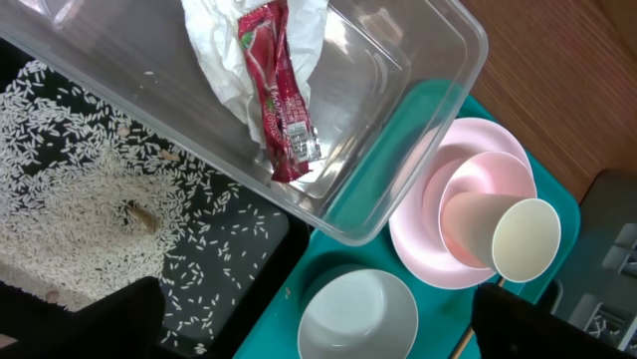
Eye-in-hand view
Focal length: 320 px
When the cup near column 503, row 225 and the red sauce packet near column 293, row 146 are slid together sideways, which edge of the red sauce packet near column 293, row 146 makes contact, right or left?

right

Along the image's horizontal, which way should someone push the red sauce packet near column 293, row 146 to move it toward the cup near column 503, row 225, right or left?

right

